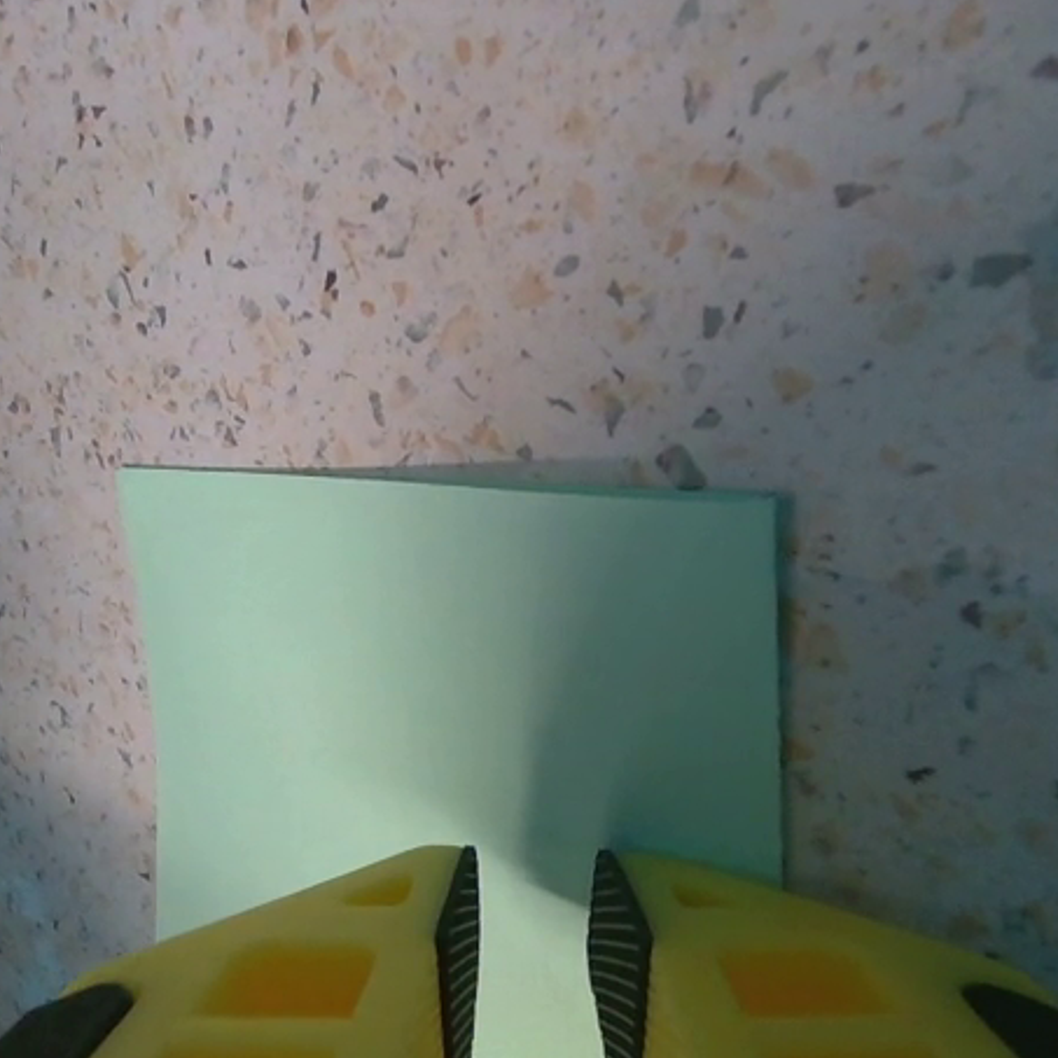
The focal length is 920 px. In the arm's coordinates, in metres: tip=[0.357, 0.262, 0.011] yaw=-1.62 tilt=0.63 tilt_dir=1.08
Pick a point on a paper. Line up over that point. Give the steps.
Paper: pixel (398, 664)
Going straight down, the gripper lands at: (562, 873)
Error right in the image ≈ -0.021 m
Error up in the image ≈ 0.019 m
Image right, in the arm's axes = (cos(yaw), sin(yaw)) = (cos(-1.62), sin(-1.62)) = (-0.049, -0.999)
Image up, in the arm's axes = (-sin(yaw), cos(yaw)) = (0.999, -0.049)
Move = error right * image right + error up * image up = -0.021 * (-0.049, -0.999) + 0.019 * (0.999, -0.049) = (0.020, 0.020) m
Goal = tip + move = (0.357, 0.262) + (0.020, 0.020) = (0.377, 0.282) m
Distance to move = sqrt(0.020^2 + 0.020^2) = 0.028 m
Lined up to begin with (within 0.02 m)? 0.028 >= 0.02, so no
